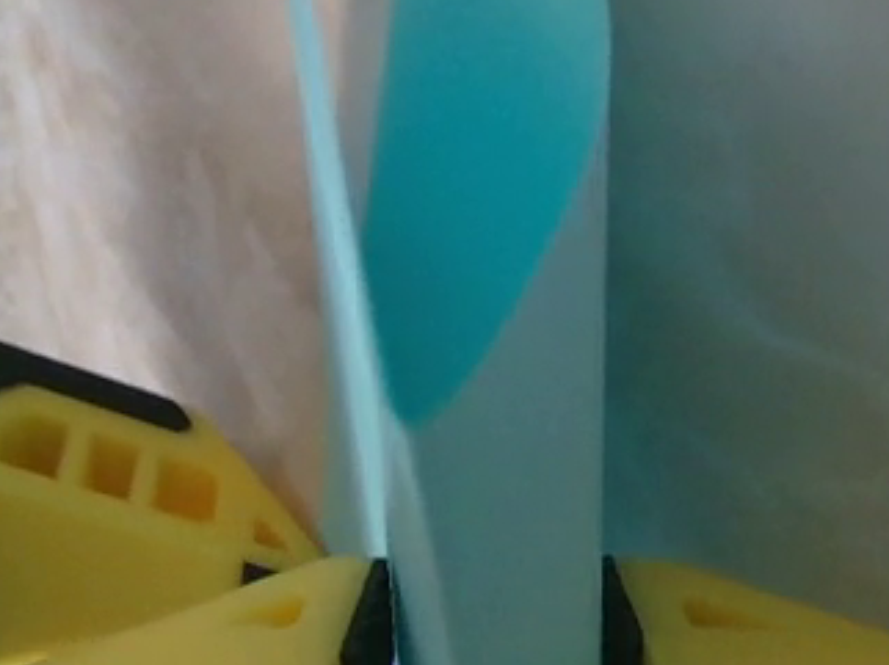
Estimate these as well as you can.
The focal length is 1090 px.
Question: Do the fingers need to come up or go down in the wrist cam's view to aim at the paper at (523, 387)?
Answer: up

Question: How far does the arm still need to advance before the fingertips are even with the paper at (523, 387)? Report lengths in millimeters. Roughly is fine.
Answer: 12

